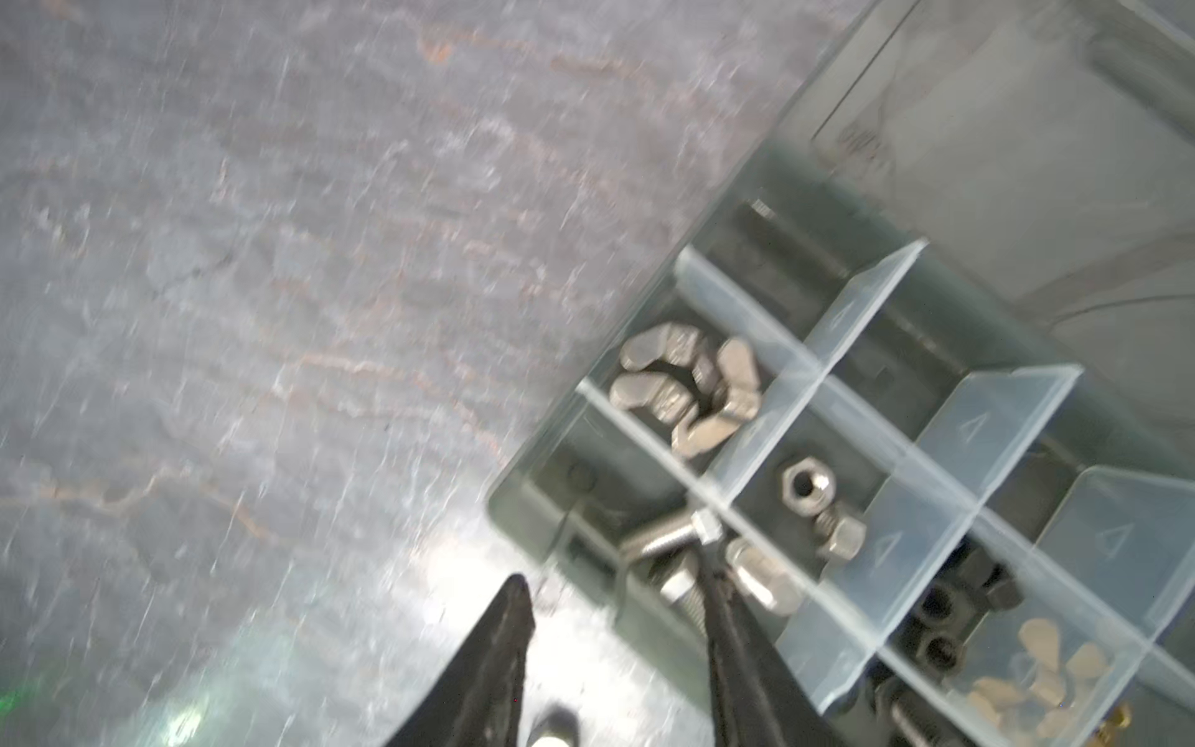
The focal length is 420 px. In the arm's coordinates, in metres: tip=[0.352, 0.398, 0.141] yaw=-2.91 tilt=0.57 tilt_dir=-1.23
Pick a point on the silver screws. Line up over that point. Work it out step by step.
Silver screws: at (665, 535)
Going straight down, the gripper lands at: (624, 490)
Error right in the image ≈ 0.019 m
Error up in the image ≈ -0.016 m
Image right, in the arm's axes = (cos(yaw), sin(yaw)) = (cos(-2.91), sin(-2.91)) = (-0.973, -0.230)
Image up, in the arm's axes = (-sin(yaw), cos(yaw)) = (0.230, -0.973)
Move = error right · image right + error up · image up = 0.019 · (-0.973, -0.230) + (-0.016) · (0.230, -0.973) = (-0.022, 0.011) m
Goal = tip + move = (0.352, 0.398) + (-0.022, 0.011) = (0.330, 0.409) m
Length of the move = √((-0.022)² + 0.011²) = 0.025 m
Lined up already (within 0.02 m)? 0.025 ≥ 0.02, so no
